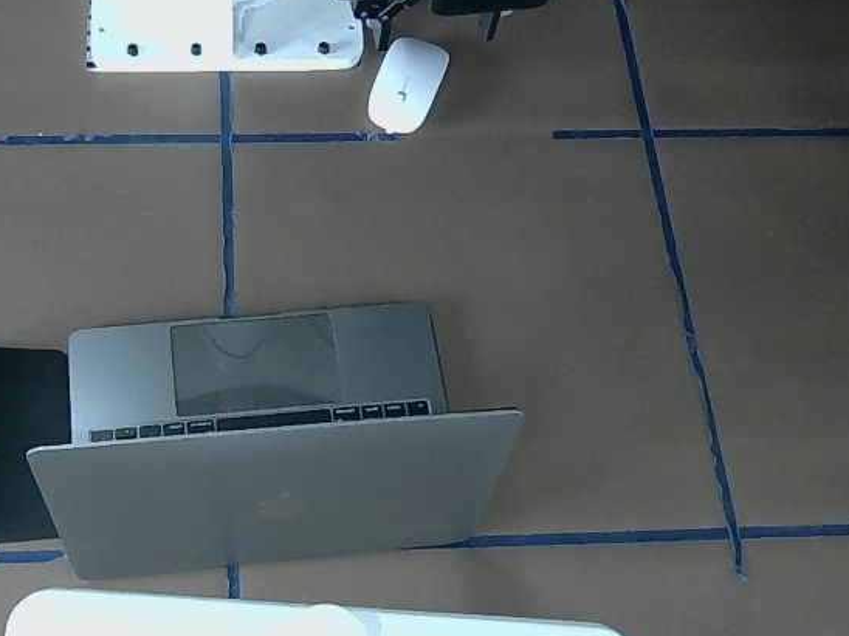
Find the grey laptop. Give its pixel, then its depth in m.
(191, 447), 0.650 m
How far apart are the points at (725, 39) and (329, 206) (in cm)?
45.4
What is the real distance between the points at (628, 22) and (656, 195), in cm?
20.7
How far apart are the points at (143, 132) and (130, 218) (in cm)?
9.7
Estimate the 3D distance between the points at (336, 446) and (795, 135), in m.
0.650
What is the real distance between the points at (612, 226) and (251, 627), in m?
0.651
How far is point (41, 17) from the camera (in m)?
1.050
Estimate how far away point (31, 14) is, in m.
1.053
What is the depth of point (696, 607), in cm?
83.8
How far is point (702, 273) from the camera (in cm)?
96.4
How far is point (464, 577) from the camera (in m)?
0.837
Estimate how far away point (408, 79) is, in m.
1.003
